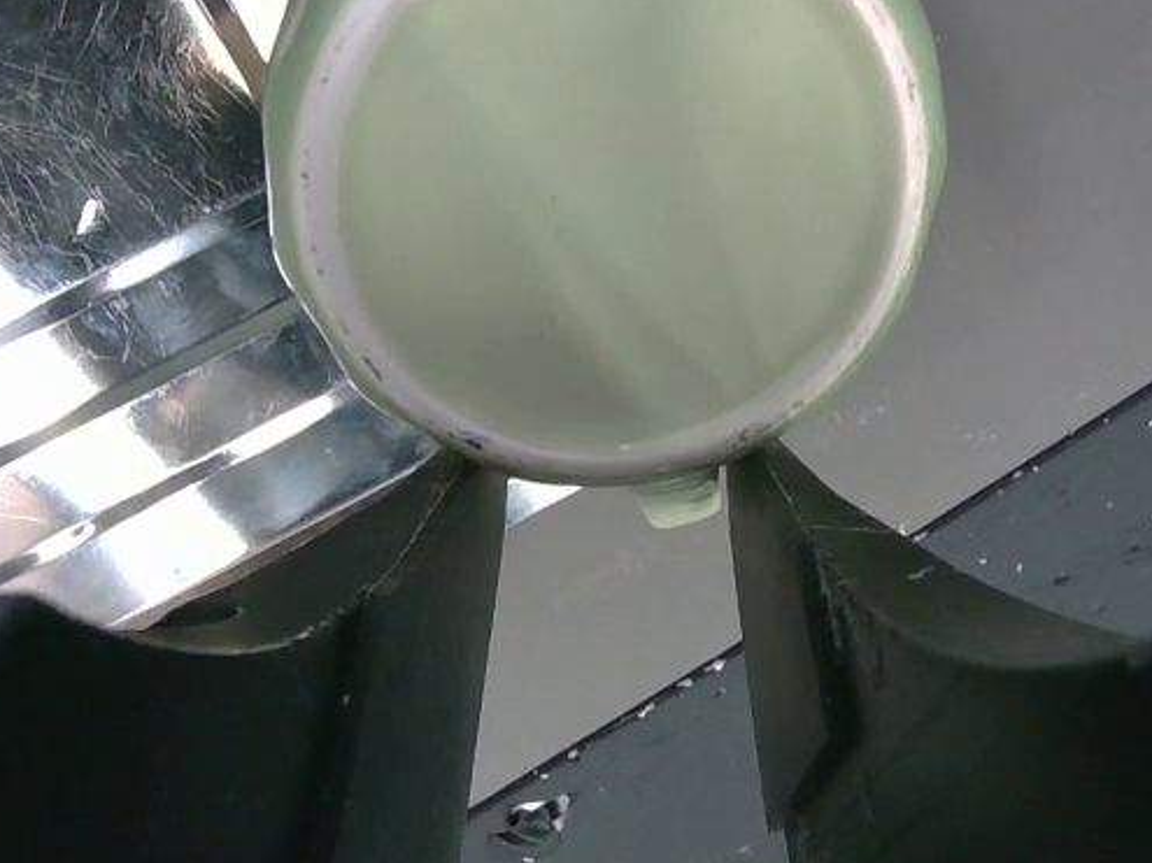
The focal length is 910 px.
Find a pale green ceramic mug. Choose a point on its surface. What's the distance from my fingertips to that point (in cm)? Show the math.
Where the fingertips would meet: pixel (613, 444), depth ~ 14.9 cm
Pale green ceramic mug: pixel (603, 91), depth ~ 9.9 cm
Forward = object depth - fingertip depth = 9.9 - 14.9 = -5.0 cm
Right of the fingertips ~ -0.1 cm
Down from the fingertips ~ -4.5 cm
Straight-line distance = sqrt(forward**2 + right**2 + down**2) = sqrt((-5.0)**2 + (-0.1)**2 + (-4.5)**2) = 6.7 cm
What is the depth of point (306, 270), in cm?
10.3
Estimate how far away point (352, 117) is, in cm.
9.6
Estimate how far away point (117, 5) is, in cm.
16.3
